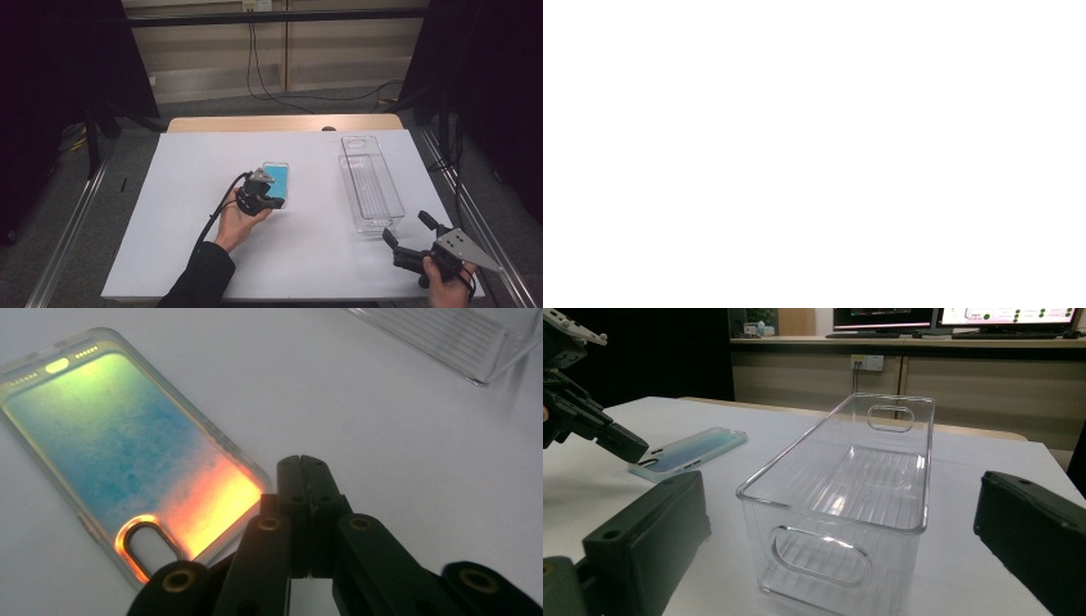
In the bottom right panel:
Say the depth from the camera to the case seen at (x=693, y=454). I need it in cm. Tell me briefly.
37.4 cm, roughly.

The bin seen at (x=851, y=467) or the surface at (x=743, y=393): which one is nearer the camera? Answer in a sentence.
The bin seen at (x=851, y=467) is nearer.

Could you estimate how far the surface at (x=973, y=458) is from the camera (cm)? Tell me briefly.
Approximately 34.2 cm.

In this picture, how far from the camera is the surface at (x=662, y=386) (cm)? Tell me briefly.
Close to 116.0 cm.

